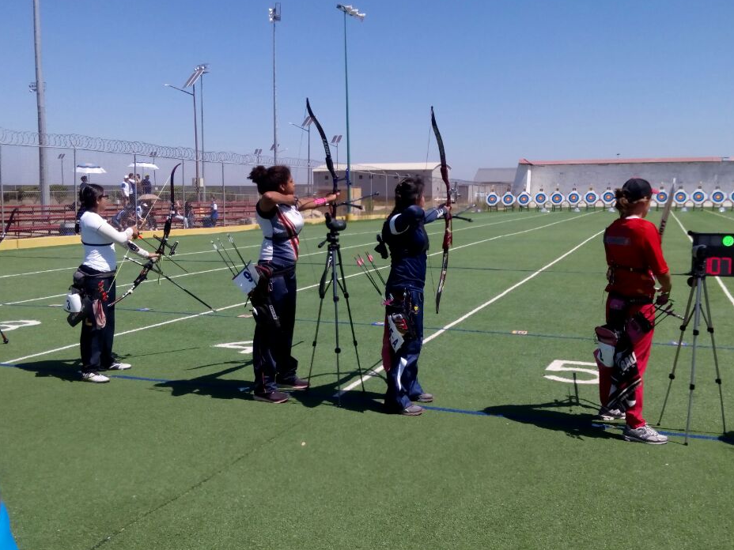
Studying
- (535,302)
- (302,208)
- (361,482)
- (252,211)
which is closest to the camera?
(361,482)

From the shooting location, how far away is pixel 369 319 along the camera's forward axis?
9.83 metres

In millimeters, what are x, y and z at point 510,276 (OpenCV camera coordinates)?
(2983, 25, 14530)

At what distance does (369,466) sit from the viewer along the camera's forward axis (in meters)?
4.61

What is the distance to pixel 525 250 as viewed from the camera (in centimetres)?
2035

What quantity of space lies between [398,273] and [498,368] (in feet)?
6.79

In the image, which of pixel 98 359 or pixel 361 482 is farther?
pixel 98 359

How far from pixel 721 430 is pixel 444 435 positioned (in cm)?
211

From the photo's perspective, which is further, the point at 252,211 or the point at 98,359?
the point at 252,211

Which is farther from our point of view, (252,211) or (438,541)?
(252,211)

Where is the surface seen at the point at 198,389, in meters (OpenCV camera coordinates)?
(-1.53, 1.04, 6.44)

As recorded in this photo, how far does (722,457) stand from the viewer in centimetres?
471

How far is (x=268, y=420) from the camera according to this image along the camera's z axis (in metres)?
5.57

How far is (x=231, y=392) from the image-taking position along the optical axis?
6.37 meters

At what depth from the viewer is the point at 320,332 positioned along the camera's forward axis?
29.9 ft

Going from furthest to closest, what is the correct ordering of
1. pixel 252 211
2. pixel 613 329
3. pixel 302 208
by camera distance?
pixel 252 211, pixel 302 208, pixel 613 329

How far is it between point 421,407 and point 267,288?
1.62 meters

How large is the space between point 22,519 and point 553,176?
226 ft

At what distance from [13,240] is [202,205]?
32.7ft

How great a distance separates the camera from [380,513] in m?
3.92

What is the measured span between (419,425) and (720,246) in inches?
103

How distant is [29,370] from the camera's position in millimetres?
7175

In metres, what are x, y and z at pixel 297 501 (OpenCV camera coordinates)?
(-0.40, 1.31, 4.09)
